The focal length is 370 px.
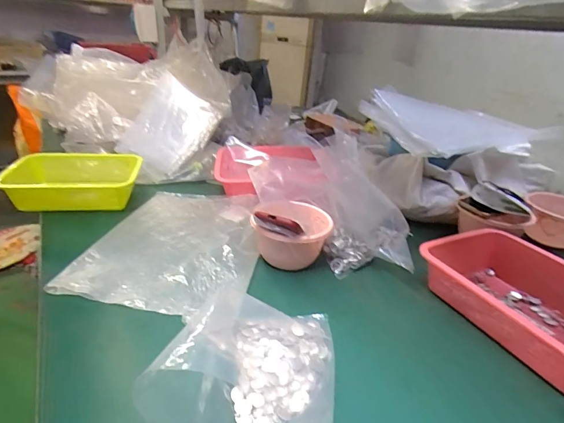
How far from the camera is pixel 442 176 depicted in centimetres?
87.2

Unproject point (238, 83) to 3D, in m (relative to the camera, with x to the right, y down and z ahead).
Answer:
(-0.130, -0.381, 1.103)

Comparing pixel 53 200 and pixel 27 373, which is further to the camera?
pixel 27 373

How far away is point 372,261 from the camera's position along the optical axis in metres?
0.723

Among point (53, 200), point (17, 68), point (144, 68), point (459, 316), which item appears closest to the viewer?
point (459, 316)

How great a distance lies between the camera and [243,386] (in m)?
0.445

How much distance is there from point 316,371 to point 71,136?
37.10 inches

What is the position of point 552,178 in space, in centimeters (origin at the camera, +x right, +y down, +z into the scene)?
(144.5, -17.5, 198.1)

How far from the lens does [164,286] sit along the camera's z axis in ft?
2.036

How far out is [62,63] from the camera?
122.6 centimetres

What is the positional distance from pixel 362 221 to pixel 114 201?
1.822ft

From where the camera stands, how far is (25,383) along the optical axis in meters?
1.312

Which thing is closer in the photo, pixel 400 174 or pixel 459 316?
pixel 459 316

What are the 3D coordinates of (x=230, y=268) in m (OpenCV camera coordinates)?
(-0.090, 0.101, 0.653)

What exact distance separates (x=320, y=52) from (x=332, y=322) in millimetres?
2542

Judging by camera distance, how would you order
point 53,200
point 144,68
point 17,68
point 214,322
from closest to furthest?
point 214,322
point 53,200
point 144,68
point 17,68

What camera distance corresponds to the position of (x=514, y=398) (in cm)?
49.9

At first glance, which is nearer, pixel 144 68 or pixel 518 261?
pixel 518 261

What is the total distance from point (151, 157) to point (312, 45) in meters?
2.043

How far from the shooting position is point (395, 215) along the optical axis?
72.7 centimetres

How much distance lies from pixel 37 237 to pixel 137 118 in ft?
4.099

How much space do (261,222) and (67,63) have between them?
3.353 feet

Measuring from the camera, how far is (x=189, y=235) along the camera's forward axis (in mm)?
766
